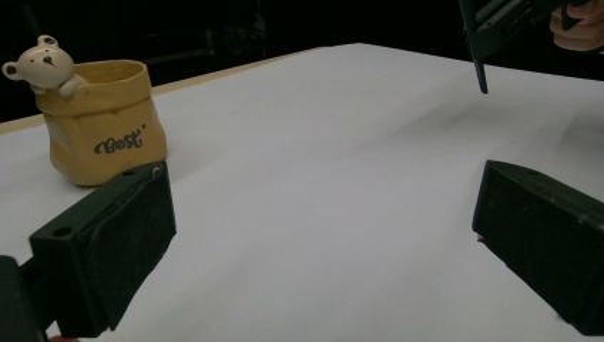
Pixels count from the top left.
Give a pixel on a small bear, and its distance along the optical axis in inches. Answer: x=44, y=64, 7.3 inches
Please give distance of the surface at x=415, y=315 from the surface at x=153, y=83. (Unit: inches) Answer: 46.6
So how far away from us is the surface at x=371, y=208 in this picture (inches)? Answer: 8.6
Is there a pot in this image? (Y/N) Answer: Y
